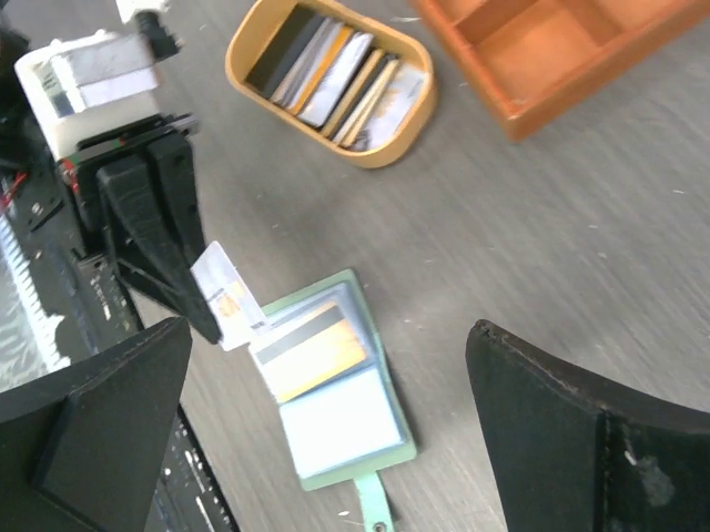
Figure out the distance from the fingertips to the tan tray at x=252, y=27. Round it.
about 38 centimeters
Under 9 centimeters from my fingertips to the white card at x=240, y=316?
no
